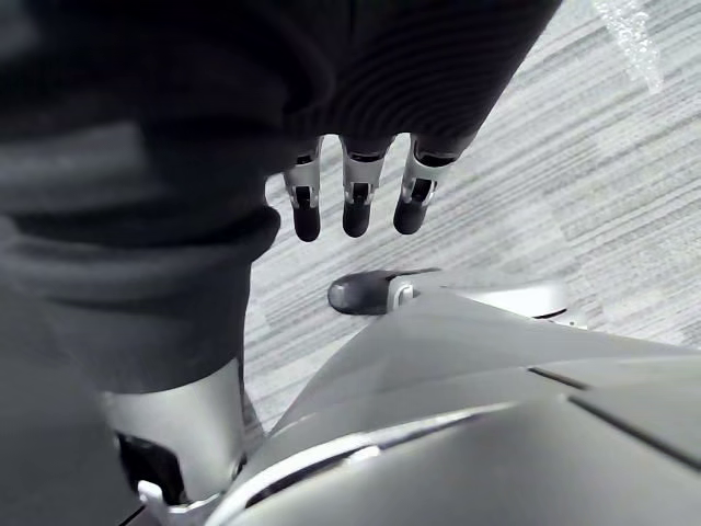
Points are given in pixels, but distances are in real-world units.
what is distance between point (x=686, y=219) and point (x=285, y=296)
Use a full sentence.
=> The distance from point (x=686, y=219) to point (x=285, y=296) is 56.8 cm.
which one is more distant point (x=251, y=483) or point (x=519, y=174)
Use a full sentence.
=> Of point (x=251, y=483) and point (x=519, y=174), the one with the larger depth is point (x=519, y=174).
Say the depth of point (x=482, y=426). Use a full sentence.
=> The estimated depth of point (x=482, y=426) from the camera is 8.2 cm.
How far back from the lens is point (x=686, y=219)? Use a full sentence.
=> The estimated depth of point (x=686, y=219) from the camera is 41.7 cm.
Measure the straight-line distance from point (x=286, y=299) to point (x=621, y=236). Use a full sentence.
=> Point (x=286, y=299) and point (x=621, y=236) sit about 48.8 cm from each other.
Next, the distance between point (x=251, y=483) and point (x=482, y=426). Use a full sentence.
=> The actual distance between point (x=251, y=483) and point (x=482, y=426) is close to 5.7 cm.
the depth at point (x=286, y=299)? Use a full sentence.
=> In camera coordinates, point (x=286, y=299) has a depth of 54.2 cm.
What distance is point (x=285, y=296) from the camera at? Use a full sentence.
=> The depth at point (x=285, y=296) is 54.2 cm.
